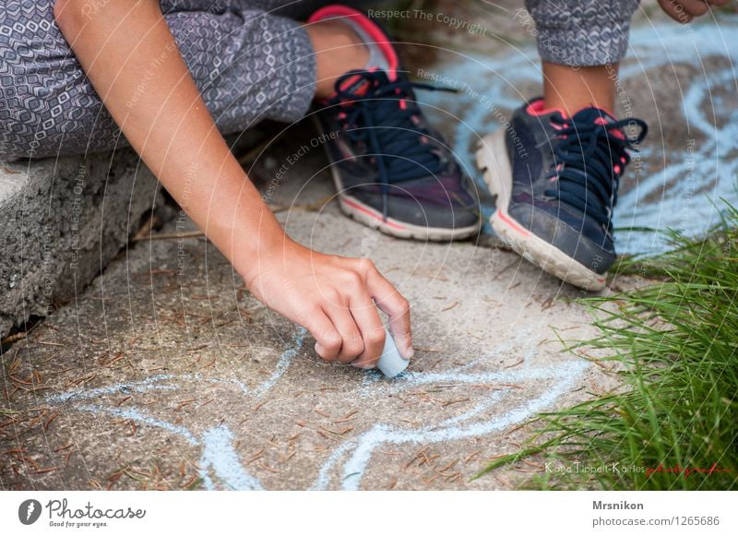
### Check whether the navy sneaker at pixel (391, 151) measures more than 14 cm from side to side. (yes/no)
no

